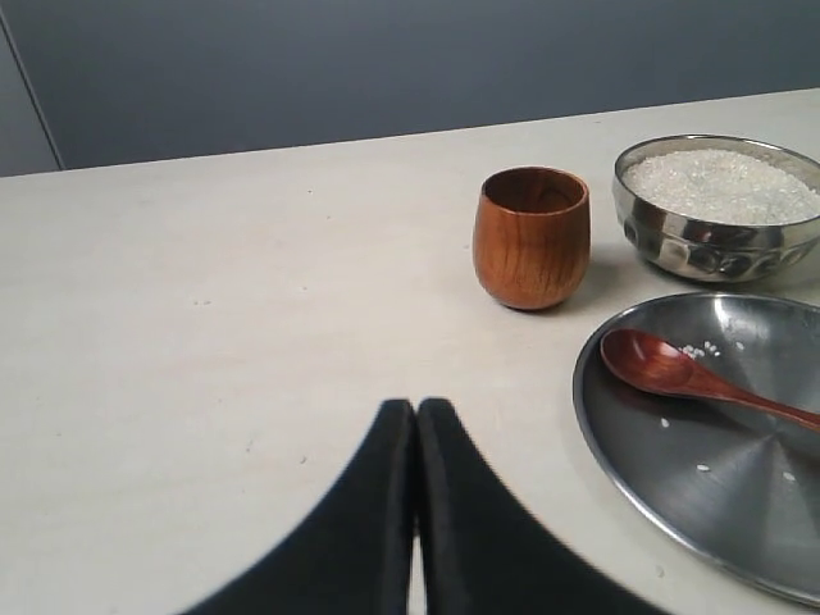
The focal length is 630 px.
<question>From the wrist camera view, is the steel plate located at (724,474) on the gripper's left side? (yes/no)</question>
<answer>no</answer>
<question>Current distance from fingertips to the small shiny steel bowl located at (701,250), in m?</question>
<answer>0.323 metres</answer>
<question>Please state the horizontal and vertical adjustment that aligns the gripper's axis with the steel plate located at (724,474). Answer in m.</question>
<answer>0.149 metres to the right, then 0.122 metres down</answer>
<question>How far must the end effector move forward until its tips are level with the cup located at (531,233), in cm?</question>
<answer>25.5 centimetres</answer>
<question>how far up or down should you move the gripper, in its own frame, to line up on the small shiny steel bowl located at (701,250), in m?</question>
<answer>0.047 metres down</answer>
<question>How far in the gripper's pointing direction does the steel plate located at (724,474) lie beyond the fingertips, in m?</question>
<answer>0.151 metres</answer>
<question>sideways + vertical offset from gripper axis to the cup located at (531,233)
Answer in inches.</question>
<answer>2.8 inches to the right, then 1.3 inches down</answer>
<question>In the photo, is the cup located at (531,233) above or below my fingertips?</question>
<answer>above</answer>
